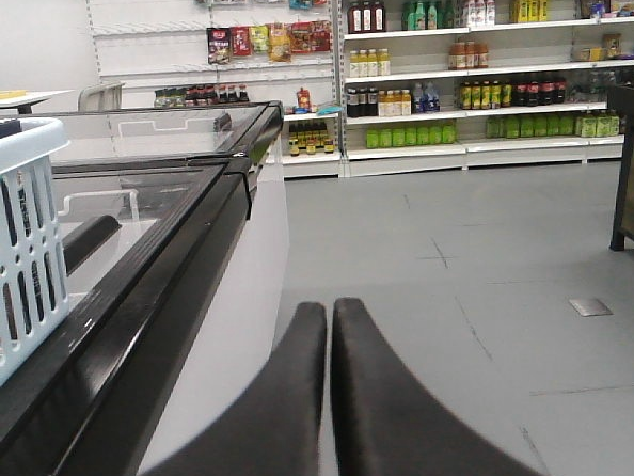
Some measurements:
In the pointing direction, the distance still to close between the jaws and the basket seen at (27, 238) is 221 millimetres.
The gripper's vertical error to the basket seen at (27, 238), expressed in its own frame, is 80 millimetres down.
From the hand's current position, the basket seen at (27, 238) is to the left.
